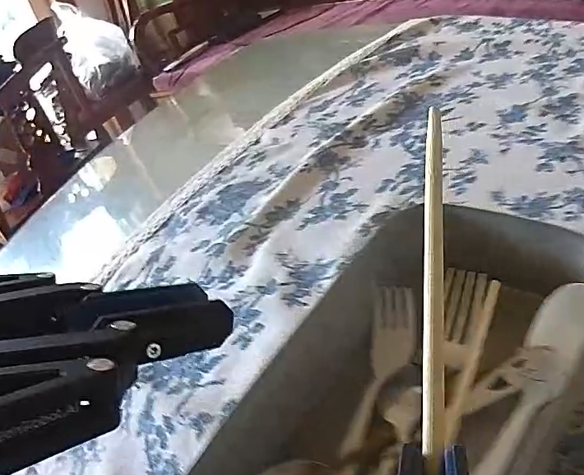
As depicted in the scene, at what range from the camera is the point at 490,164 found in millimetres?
366

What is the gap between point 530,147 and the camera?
35.9cm

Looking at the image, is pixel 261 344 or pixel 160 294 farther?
pixel 261 344

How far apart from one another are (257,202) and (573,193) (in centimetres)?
26.5

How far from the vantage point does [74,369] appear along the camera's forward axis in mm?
123

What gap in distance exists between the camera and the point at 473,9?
1078 millimetres

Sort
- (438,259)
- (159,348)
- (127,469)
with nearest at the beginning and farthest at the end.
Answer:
(438,259) → (159,348) → (127,469)

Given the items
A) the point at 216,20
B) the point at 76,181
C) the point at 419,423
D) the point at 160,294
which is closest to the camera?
the point at 160,294

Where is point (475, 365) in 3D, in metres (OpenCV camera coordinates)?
(0.085, 0.059, 0.220)

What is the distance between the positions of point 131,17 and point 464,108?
1.705 m

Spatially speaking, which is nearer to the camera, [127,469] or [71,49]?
[127,469]

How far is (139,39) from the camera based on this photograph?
1.645m

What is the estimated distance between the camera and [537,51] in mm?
510

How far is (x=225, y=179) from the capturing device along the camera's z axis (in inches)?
20.25

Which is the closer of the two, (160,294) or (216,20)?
(160,294)

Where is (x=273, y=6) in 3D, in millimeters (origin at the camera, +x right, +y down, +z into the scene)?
(-122, -905, 1861)

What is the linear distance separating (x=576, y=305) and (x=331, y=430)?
0.451ft

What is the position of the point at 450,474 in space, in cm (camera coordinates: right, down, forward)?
(3.3, 5.1, 9.7)

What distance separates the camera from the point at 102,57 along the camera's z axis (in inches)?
69.77

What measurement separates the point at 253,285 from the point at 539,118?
0.901 feet

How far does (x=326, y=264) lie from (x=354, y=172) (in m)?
0.114

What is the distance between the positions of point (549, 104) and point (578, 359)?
32.3cm

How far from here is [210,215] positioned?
0.471 meters
